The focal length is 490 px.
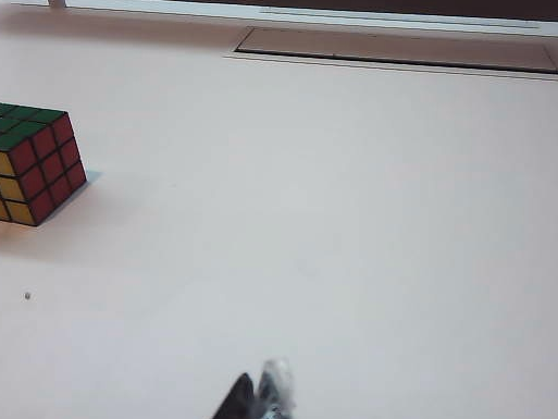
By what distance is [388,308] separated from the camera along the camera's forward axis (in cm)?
27.3

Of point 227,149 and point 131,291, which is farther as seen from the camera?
point 227,149

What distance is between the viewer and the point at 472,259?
302 millimetres

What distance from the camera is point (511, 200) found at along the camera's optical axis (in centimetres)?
34.8

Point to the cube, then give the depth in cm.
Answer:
(15, 163), 31.1 cm

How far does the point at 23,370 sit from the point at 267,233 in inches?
5.96

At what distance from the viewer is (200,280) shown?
295mm

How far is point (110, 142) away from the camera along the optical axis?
428 mm

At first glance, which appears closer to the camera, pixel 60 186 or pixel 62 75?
pixel 60 186

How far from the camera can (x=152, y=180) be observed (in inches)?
14.99

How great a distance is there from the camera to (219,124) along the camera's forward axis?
1.478ft

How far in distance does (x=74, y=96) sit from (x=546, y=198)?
438 millimetres

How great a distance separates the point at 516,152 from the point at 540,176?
0.036 meters

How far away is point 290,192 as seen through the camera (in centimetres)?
36.4

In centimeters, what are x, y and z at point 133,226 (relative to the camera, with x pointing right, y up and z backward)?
(-9.7, -1.1, -33.6)

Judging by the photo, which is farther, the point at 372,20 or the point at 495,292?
the point at 372,20

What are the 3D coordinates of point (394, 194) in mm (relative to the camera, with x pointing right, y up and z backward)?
(84, 11, -358)

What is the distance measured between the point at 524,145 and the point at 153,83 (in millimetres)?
367
